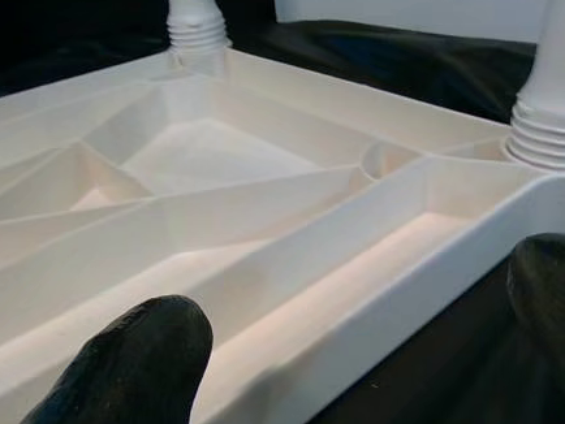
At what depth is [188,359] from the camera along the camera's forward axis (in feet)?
0.291

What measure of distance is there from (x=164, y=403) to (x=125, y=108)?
334mm

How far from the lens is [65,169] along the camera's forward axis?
1.061ft

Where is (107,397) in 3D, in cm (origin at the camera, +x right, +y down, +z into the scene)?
(-2.3, 2.5, 7.0)

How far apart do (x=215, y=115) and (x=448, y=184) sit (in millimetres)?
225

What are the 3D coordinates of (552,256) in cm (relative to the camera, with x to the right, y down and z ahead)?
(4.7, 0.8, 8.9)

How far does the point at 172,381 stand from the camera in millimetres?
82

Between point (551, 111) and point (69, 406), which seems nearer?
point (69, 406)

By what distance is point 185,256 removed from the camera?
253mm

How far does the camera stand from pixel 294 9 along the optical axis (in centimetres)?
60.6

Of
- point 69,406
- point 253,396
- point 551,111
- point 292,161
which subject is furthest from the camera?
point 292,161

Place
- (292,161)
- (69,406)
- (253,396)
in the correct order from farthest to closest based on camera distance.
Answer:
(292,161) > (253,396) > (69,406)

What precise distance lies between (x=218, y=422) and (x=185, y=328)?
0.071m

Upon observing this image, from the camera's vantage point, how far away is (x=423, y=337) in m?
0.214

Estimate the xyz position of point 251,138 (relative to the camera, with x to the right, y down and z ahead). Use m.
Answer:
(-0.022, -0.054, 0.389)

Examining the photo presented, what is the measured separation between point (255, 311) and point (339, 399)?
0.045m

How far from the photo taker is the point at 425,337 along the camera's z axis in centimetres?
21.4

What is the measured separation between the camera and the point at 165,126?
1.319ft

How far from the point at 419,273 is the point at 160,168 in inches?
8.11

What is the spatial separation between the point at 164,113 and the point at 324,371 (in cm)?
28.0

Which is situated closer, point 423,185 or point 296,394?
point 296,394

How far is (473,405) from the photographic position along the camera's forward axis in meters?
0.191
